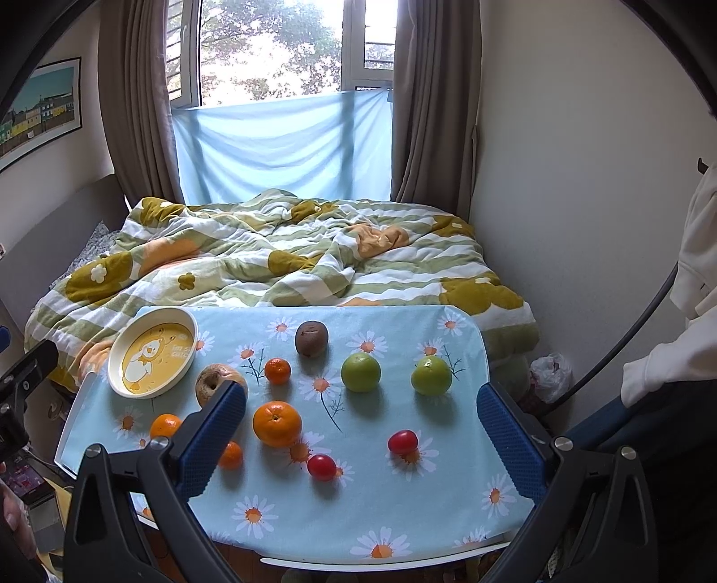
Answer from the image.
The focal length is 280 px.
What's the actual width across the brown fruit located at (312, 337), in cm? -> About 5.0 cm
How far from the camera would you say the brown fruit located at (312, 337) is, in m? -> About 0.397 m
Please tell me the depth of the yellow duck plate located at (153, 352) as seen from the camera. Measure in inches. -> About 15.2 in
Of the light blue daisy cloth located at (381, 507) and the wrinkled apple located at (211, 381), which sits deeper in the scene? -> The wrinkled apple
